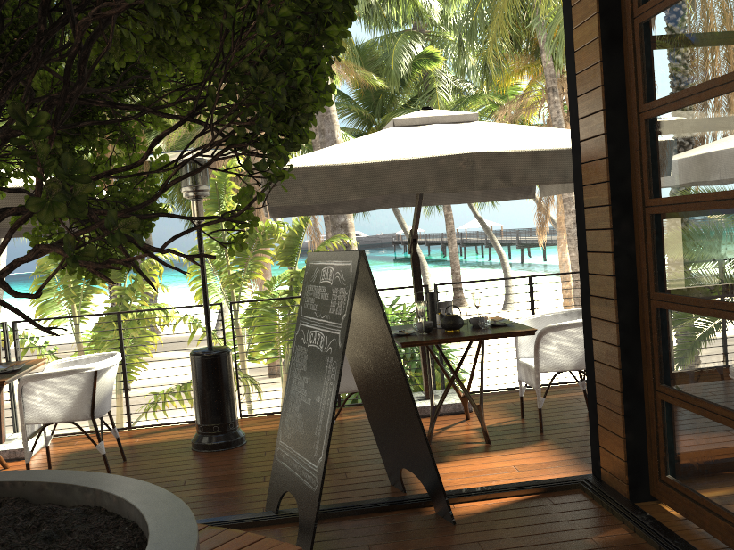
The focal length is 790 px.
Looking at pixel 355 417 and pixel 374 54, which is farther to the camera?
pixel 374 54

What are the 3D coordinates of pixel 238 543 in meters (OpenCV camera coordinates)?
(-0.41, 0.85, 2.50)

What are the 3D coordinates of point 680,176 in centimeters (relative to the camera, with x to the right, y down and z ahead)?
(139, -44, 352)

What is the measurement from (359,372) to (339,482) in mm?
793

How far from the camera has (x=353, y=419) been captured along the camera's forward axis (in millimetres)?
6308

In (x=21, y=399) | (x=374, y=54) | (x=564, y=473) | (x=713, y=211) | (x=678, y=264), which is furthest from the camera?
(x=374, y=54)

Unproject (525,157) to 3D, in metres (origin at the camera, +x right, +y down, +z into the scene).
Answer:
(0.90, -0.67, 4.50)

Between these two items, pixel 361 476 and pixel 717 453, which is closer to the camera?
pixel 717 453

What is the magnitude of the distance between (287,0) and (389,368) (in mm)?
2989

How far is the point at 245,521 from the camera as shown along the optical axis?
13.5 ft

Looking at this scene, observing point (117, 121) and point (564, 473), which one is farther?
point (564, 473)

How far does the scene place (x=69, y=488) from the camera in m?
2.16

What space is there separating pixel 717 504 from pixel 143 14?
3.10 m

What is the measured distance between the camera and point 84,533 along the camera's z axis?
1880mm

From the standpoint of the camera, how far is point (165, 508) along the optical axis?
6.21ft

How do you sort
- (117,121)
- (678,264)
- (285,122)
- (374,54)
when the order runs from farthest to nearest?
(374,54), (678,264), (117,121), (285,122)

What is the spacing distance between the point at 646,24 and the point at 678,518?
2335mm

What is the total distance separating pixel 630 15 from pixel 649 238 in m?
1.07

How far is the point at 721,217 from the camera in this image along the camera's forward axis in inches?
127

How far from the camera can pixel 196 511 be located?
4.40 meters

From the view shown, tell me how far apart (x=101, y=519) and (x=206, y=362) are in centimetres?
370

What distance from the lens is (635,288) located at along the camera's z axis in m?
3.96

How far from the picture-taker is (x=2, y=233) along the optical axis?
6450 mm
